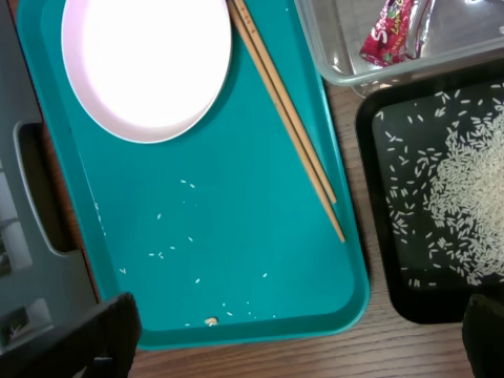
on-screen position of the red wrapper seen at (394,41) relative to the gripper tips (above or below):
above
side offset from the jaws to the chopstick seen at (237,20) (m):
left: 0.057
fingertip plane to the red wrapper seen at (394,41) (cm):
21.2
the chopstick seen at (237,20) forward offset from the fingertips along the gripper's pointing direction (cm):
26.6
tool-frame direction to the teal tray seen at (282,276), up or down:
down
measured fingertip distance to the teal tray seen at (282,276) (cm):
24.6
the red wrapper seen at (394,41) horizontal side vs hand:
right
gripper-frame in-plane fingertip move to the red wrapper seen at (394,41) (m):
right: 0.071, then up: 0.065
